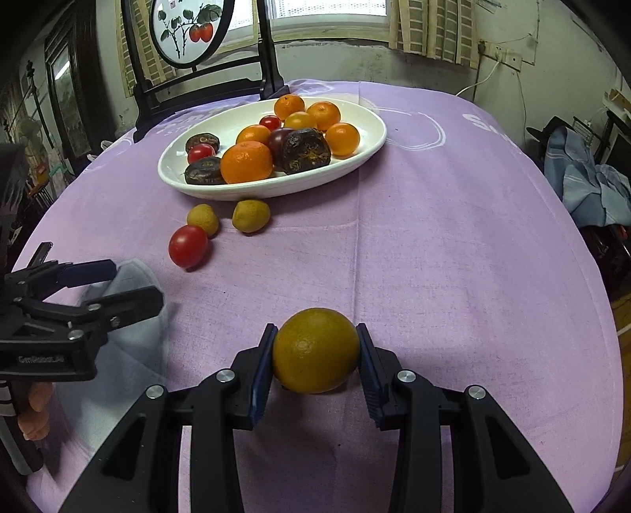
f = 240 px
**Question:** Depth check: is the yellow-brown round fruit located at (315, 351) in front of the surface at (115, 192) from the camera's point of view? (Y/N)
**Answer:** Y

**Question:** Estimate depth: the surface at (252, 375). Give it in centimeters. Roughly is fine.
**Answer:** About 8 centimeters

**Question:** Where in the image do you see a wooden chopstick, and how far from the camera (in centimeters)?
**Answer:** Wooden chopstick not visible

